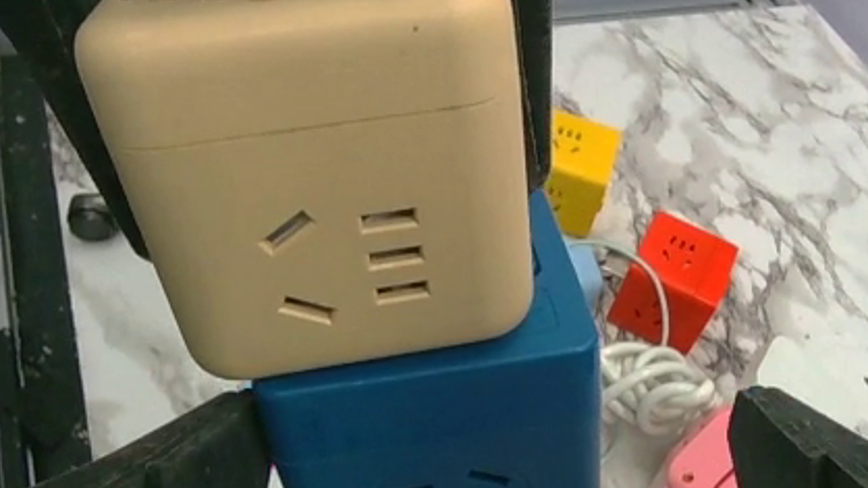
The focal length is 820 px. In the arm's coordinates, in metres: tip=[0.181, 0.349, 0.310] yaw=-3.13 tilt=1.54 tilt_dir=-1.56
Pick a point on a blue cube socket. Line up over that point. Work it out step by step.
Blue cube socket: at (437, 468)
Spot straight below the gripper: (499, 409)
Gap right in the image ≈ -0.010 m
Gap up in the image ≈ -0.012 m
Image right, in the arm's axes = (cos(yaw), sin(yaw)) = (cos(-3.13), sin(-3.13)) = (-1.000, -0.012)
Image up, in the arm's axes = (-sin(yaw), cos(yaw)) = (0.012, -1.000)
Move = gap right × image right + gap up × image up = -0.010 × (-1.000, -0.012) + (-0.012) × (0.012, -1.000) = (0.010, 0.012) m
Goal = tip + move = (0.181, 0.349) + (0.010, 0.012) = (0.191, 0.361) m
Length of the move = √(0.010² + 0.012²) = 0.016 m
Already lined up (within 0.02 m)? 0.016 < 0.02, so yes
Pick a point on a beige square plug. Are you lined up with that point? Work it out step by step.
Beige square plug: at (304, 88)
Spot straight below the gripper: (499, 409)
Gap right in the image ≈ -0.036 m
Gap up in the image ≈ 0.008 m
Image right, in the arm's axes = (cos(yaw), sin(yaw)) = (cos(-3.13), sin(-3.13)) = (-1.000, -0.012)
Image up, in the arm's axes = (-sin(yaw), cos(yaw)) = (0.012, -1.000)
Move = gap right × image right + gap up × image up = -0.036 × (-1.000, -0.012) + 0.008 × (0.012, -1.000) = (0.036, -0.008) m
Goal = tip + move = (0.181, 0.349) + (0.036, -0.008) = (0.217, 0.341) m
Length of the move = √(0.036² + (-0.008)²) = 0.037 m
Lined up (within 0.02 m)? 0.037 ≥ 0.02, so no
